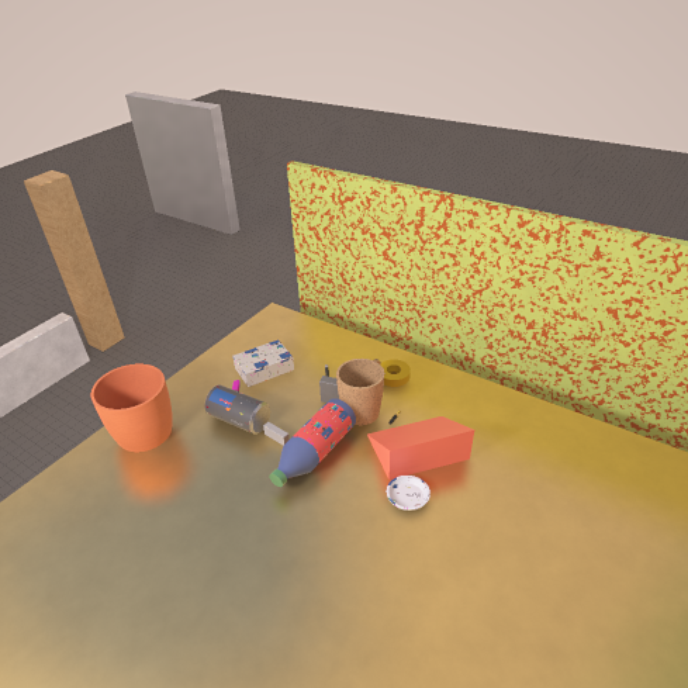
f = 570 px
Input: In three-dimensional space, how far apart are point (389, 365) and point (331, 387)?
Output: 16 centimetres
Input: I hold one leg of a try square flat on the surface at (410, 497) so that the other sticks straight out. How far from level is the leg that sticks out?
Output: 89 degrees
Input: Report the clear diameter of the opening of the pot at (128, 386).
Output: 13 centimetres
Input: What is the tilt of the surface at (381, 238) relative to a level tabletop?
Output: 90 degrees
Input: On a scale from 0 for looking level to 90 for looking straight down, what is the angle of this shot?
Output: 36 degrees
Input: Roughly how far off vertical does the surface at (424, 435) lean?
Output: 59 degrees
